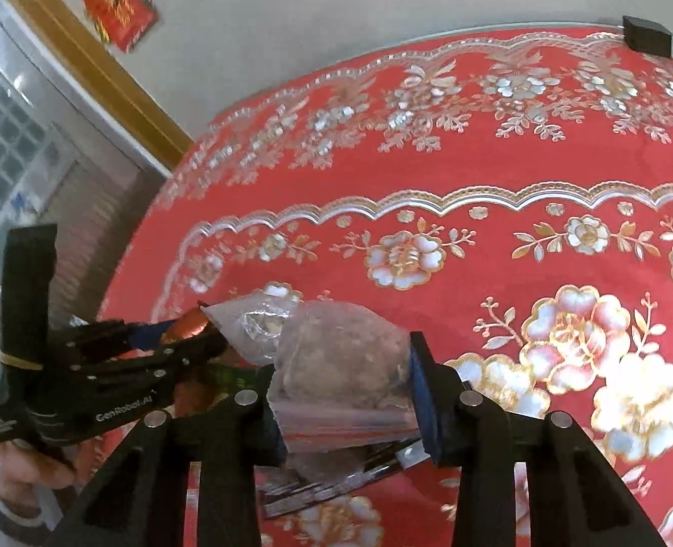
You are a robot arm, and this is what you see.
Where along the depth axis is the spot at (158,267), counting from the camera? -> 36.4cm
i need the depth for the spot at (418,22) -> 33.2cm
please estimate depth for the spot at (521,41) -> 24.3cm
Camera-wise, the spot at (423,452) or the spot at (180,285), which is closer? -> The spot at (423,452)
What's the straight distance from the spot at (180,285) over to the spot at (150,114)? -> 58.5cm
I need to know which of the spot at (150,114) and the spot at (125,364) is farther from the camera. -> The spot at (150,114)
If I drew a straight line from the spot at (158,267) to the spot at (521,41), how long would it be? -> 54.4cm
